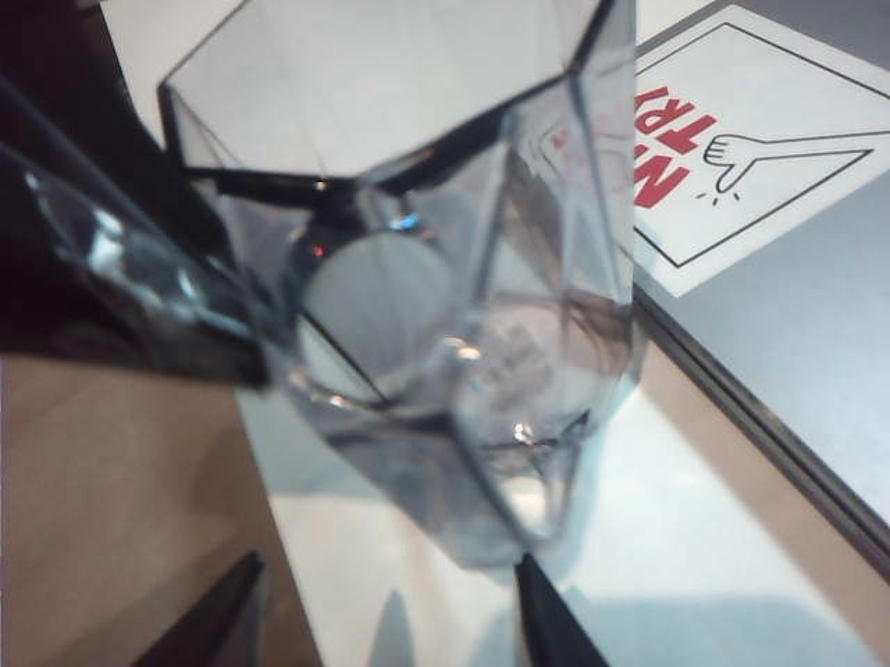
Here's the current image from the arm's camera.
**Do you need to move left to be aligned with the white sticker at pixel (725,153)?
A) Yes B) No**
B)

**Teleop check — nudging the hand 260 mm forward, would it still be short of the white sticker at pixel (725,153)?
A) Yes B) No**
B)

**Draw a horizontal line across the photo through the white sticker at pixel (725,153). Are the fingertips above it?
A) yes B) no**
B)

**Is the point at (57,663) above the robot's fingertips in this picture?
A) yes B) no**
B)

